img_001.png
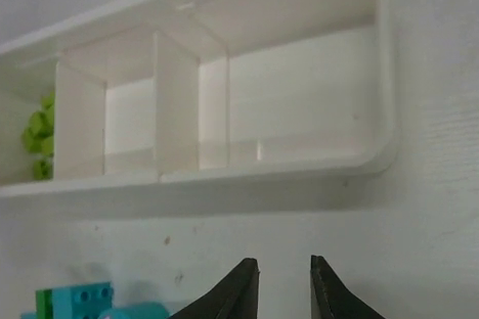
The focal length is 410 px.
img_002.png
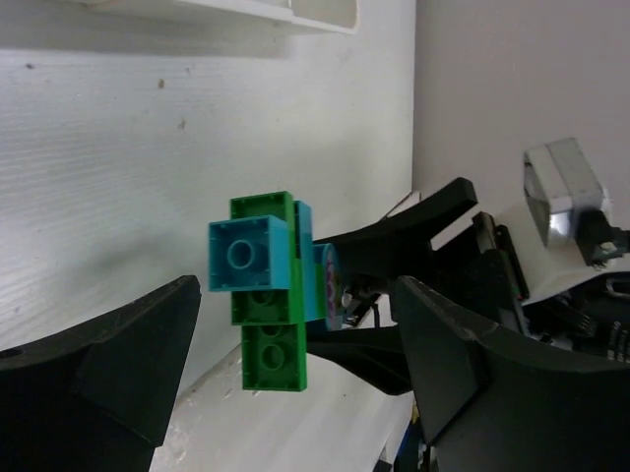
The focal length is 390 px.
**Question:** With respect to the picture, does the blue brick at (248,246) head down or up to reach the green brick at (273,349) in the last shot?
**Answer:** down

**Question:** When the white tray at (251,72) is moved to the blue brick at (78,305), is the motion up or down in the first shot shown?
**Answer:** down

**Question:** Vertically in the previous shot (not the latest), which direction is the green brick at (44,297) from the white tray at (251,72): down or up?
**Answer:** down

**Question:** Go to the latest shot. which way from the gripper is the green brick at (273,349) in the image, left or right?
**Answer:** left

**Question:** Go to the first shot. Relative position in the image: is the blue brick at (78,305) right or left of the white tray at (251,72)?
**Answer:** left

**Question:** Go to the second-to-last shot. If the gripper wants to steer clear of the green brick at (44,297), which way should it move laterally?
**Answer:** right

